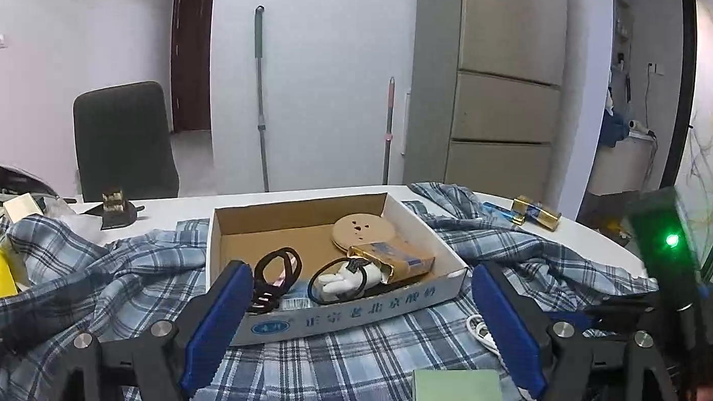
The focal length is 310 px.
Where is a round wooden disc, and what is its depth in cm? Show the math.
Position in the image: (364, 229)
Edges: (331, 237), (393, 223)
Span in the image = sqrt((393 - 331)^2 + (237 - 223)^2) = 64 px
Real span ≈ 8.2 cm
Distance from the camera = focal length * real span / span in the image = 310 * 8.2 / 64 = 39.7 cm
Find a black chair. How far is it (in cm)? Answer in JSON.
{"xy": [124, 139], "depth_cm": 81.4}
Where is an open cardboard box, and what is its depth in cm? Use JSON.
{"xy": [241, 238], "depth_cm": 36.8}
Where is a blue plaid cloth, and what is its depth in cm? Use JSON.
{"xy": [313, 385], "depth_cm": 19.3}
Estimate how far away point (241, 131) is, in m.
1.370
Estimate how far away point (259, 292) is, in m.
0.234
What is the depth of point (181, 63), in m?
3.294
